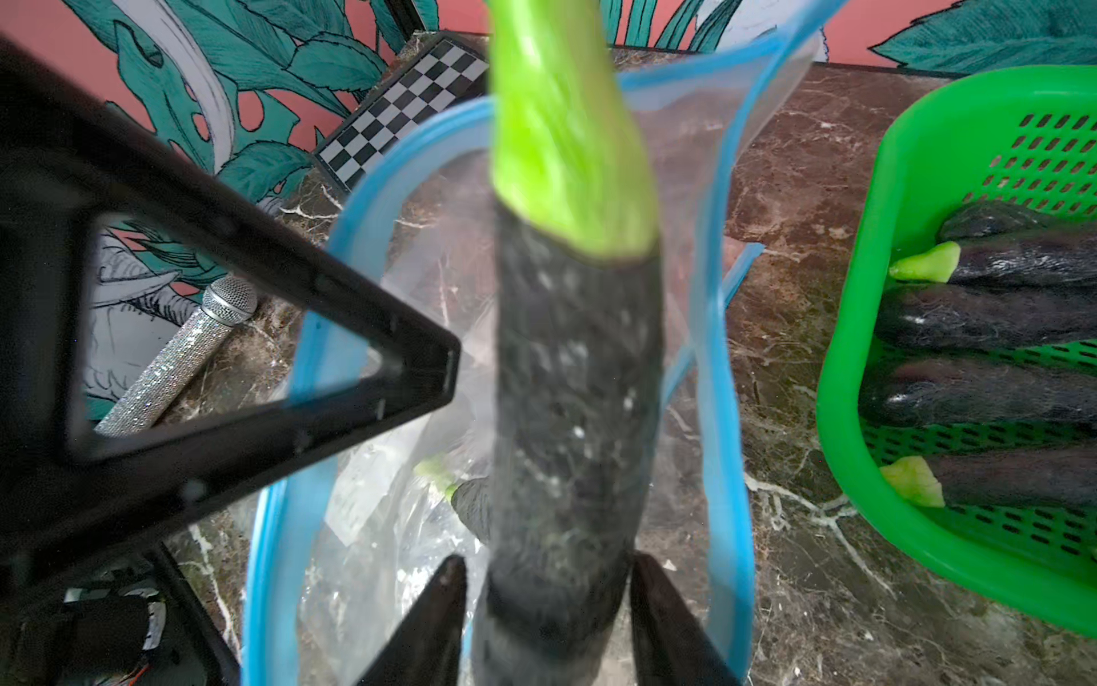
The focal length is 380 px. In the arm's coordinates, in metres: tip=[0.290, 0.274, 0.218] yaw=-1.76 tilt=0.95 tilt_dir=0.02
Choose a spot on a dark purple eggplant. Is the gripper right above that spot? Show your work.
Dark purple eggplant: pixel (984, 475)
Spot straight below the gripper: (626, 563)
Error right in the picture ~ 0.197 m
Error up in the picture ~ 0.041 m
Picture right, in the arm's axes = (cos(yaw), sin(yaw)) = (cos(-1.76), sin(-1.76)) = (-0.188, -0.982)
Picture up, in the arm's axes = (-sin(yaw), cos(yaw)) = (0.982, -0.188)
Move = error right * picture right + error up * picture up = 0.197 * (-0.188, -0.982) + 0.041 * (0.982, -0.188) = (0.003, -0.201) m
New position = tip + move = (0.290, 0.274) + (0.003, -0.201) = (0.293, 0.073) m
Length of the move = sqrt(0.003**2 + (-0.201)**2) = 0.201 m
Lined up (within 0.02 m)? 0.201 >= 0.02, so no
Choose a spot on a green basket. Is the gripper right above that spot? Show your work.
Green basket: pixel (1000, 136)
Spot straight below the gripper: (626, 563)
Error right in the picture ~ 0.246 m
Error up in the picture ~ 0.212 m
Picture right, in the arm's axes = (cos(yaw), sin(yaw)) = (cos(-1.76), sin(-1.76)) = (-0.188, -0.982)
Picture up, in the arm's axes = (-sin(yaw), cos(yaw)) = (0.982, -0.188)
Move = error right * picture right + error up * picture up = 0.246 * (-0.188, -0.982) + 0.212 * (0.982, -0.188) = (0.162, -0.281) m
New position = tip + move = (0.290, 0.274) + (0.162, -0.281) = (0.452, -0.007) m
Length of the move = sqrt(0.162**2 + (-0.281)**2) = 0.324 m
Lined up (within 0.02 m)? 0.324 >= 0.02, so no
